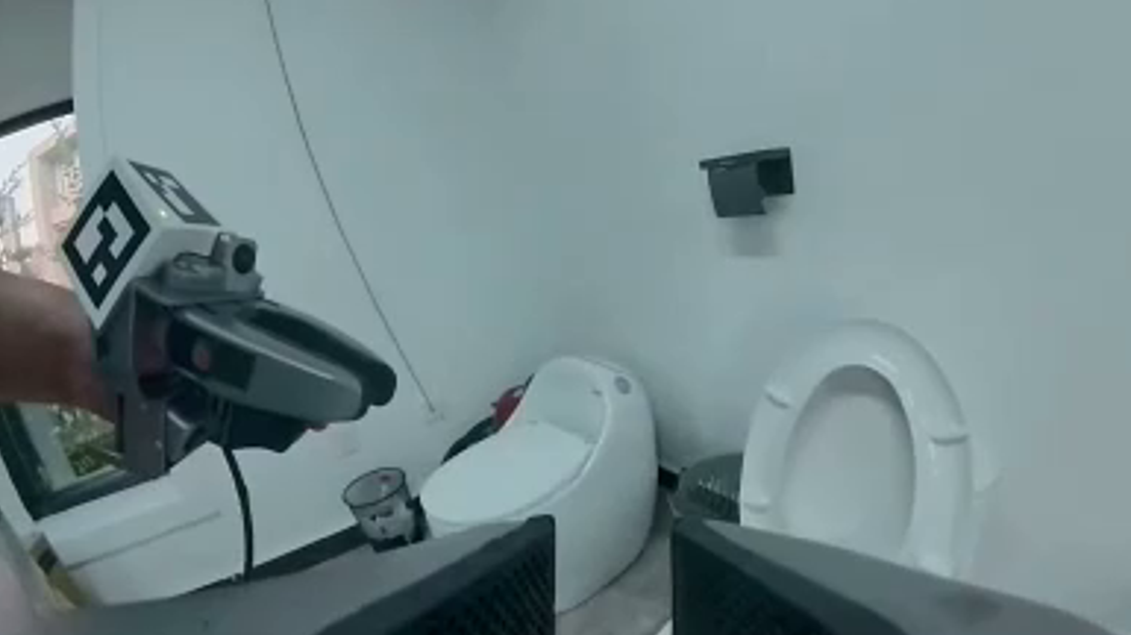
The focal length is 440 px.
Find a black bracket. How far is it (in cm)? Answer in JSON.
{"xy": [741, 183], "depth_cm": 93.4}
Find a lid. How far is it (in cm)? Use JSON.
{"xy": [512, 468], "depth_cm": 112.4}
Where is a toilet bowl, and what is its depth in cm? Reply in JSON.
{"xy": [571, 460], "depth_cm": 112.7}
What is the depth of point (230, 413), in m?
0.174
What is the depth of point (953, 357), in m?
0.778
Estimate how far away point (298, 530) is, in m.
1.361
